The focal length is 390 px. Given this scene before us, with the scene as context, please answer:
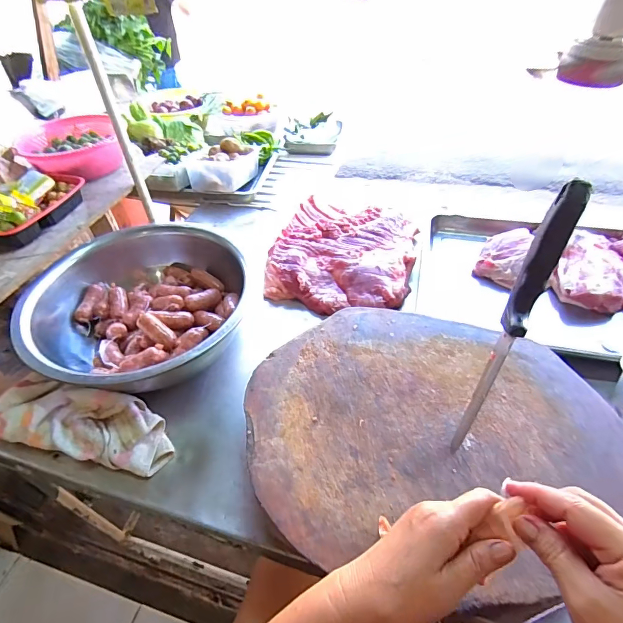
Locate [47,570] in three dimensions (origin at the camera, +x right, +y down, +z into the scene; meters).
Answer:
(-0.685, 0.672, 0.998)

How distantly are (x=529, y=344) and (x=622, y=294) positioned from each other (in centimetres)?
28.0

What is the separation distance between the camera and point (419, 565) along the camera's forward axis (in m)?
0.266

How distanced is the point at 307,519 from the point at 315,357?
22.0 cm

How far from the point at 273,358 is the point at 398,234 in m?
0.442

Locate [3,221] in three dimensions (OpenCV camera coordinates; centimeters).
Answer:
(-53.4, -15.6, 66.8)

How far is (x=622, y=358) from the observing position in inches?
22.42

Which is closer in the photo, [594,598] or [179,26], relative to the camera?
[594,598]

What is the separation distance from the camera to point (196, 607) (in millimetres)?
982

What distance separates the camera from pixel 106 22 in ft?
3.884

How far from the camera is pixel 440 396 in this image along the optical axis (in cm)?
51.9

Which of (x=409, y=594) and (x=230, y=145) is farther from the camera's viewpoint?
(x=230, y=145)

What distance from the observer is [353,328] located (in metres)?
0.606

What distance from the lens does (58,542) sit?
1102 millimetres

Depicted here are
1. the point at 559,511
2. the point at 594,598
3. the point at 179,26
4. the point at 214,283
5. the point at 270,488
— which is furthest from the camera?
the point at 179,26

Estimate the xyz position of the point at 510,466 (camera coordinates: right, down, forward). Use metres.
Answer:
(0.231, 0.180, 0.448)

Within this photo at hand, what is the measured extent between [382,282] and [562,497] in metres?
0.526

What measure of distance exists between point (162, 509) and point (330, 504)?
24.3 cm

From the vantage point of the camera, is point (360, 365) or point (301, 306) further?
point (301, 306)

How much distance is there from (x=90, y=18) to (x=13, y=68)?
1.855 ft

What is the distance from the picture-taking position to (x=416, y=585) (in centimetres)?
26.3

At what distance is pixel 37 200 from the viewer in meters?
0.721

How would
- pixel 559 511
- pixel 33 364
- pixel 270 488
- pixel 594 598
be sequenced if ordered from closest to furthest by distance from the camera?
pixel 594 598, pixel 559 511, pixel 270 488, pixel 33 364
